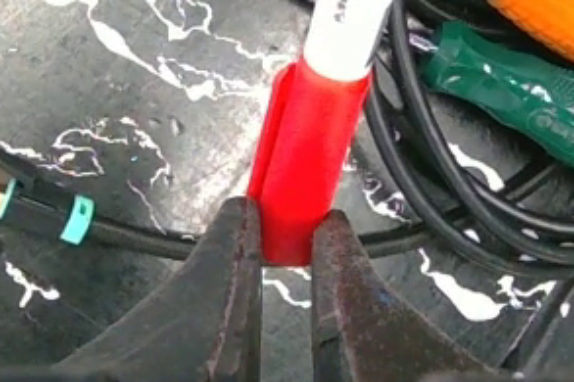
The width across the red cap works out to 1.4 cm.
